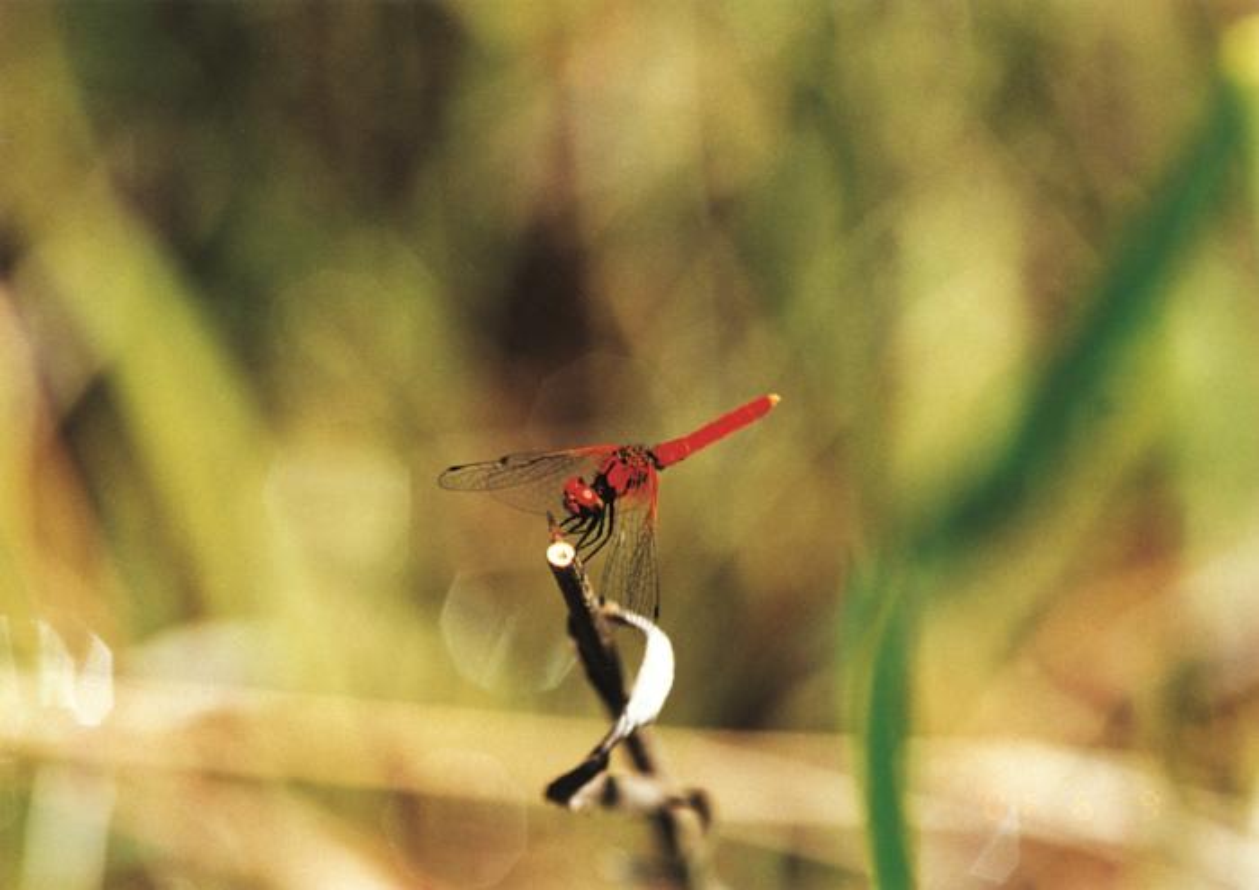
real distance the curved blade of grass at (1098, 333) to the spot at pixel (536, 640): 4.2in
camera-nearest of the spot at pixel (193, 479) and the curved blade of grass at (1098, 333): the curved blade of grass at (1098, 333)
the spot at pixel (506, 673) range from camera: 11.8in
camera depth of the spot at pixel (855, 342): 12.6in
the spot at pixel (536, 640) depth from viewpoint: 12.2in
